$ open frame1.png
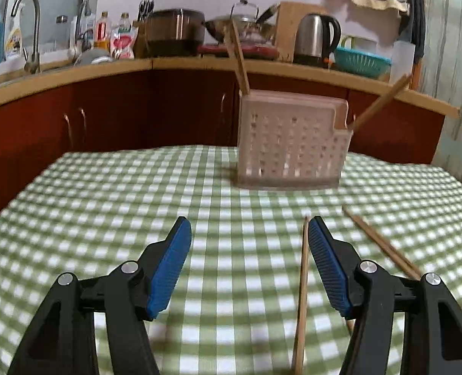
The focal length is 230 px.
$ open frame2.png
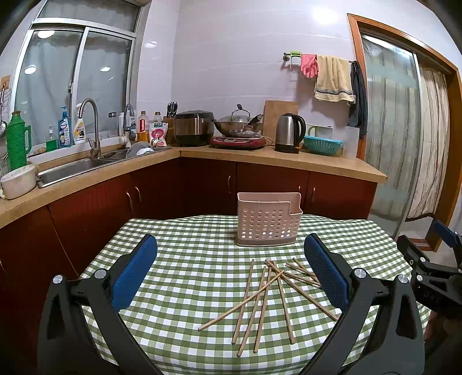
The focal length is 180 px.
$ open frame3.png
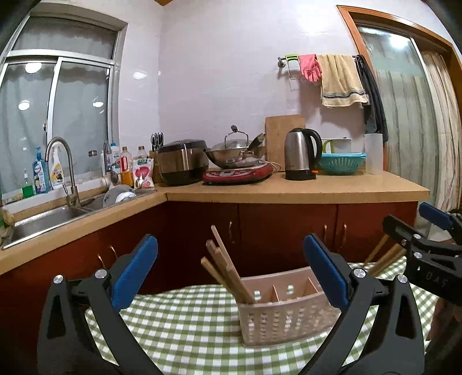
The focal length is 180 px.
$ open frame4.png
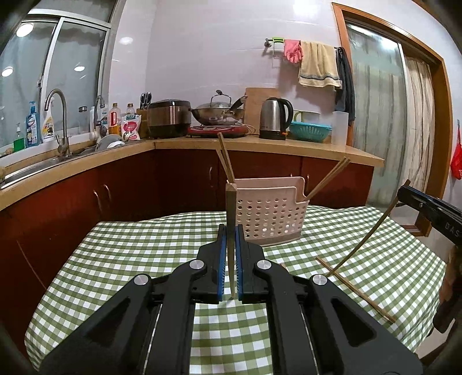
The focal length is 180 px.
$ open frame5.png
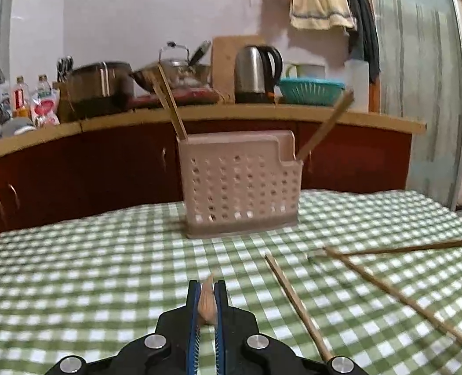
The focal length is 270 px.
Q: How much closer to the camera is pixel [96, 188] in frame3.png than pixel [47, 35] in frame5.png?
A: 23.9 cm
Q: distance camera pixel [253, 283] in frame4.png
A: 6.7 cm
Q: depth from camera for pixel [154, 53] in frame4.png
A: 120.3 cm
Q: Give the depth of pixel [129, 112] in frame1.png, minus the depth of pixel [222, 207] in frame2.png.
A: -25.2 cm
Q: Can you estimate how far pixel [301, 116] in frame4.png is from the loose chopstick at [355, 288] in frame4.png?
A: 97.6 cm
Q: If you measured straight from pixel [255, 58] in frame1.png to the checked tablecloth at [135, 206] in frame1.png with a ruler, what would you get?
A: 72.2 cm
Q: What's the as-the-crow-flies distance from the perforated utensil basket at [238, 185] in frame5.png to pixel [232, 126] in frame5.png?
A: 41.8 cm
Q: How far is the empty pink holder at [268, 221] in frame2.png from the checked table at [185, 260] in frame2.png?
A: 24.4 cm
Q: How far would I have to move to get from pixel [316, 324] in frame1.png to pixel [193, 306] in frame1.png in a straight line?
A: 11.1 cm
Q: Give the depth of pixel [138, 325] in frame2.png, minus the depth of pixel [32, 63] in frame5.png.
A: -85.7 cm
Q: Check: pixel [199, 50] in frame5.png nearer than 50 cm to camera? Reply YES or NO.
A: NO
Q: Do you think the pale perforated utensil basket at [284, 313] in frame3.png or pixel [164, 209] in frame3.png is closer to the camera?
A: The pale perforated utensil basket at [284, 313] in frame3.png
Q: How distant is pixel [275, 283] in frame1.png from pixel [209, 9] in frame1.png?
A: 142.6 cm
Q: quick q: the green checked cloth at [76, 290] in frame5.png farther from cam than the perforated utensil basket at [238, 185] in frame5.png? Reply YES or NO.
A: NO
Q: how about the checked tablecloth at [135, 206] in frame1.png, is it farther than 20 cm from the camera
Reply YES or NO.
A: YES
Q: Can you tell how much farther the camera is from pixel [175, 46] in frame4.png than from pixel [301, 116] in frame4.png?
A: 17.9 cm
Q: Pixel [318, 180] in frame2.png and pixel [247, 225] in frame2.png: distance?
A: 48.4 cm
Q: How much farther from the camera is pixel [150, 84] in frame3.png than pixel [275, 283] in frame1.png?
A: 107.1 cm
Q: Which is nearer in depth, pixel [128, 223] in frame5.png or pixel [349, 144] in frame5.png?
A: Pixel [128, 223] in frame5.png
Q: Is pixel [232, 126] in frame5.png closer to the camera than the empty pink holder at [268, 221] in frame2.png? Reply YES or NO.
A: NO
